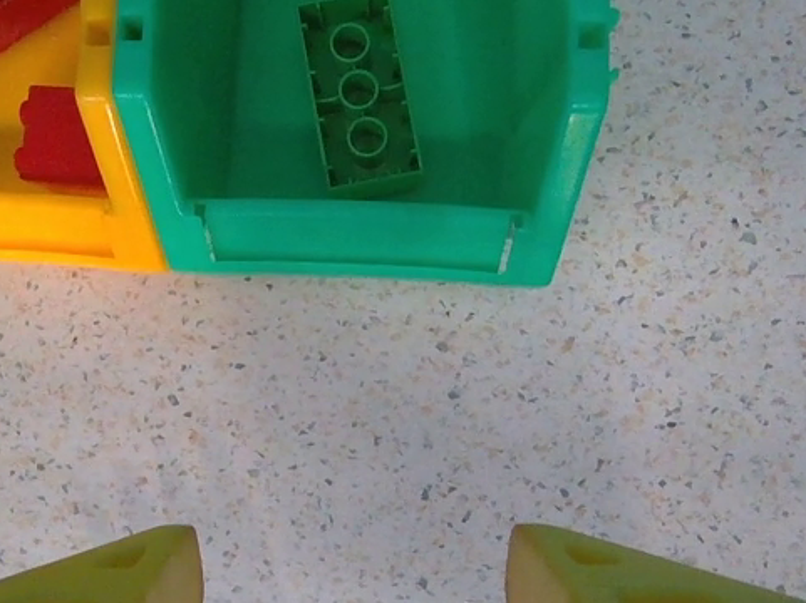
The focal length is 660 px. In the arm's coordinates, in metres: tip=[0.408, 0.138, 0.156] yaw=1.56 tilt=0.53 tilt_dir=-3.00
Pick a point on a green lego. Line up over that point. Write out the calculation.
Green lego: pixel (359, 92)
Where the gripper would land: (388, 438)
Error right in the image ≈ -0.006 m
Error up in the image ≈ 0.118 m
Image right, in the arm's axes = (cos(yaw), sin(yaw)) = (cos(1.56), sin(1.56)) = (0.011, 1.000)
Image up, in the arm's axes = (-sin(yaw), cos(yaw)) = (-1.000, 0.011)
Move = error right * image right + error up * image up = -0.006 * (0.011, 1.000) + 0.118 * (-1.000, 0.011) = (-0.118, -0.005) m
New position = tip + move = (0.408, 0.138) + (-0.118, -0.005) = (0.290, 0.133) m
Length of the move = sqrt((-0.118)^2 + (-0.005)^2) = 0.118 m
Lined up before the move (within 0.02 m)? 0.118 >= 0.02, so no
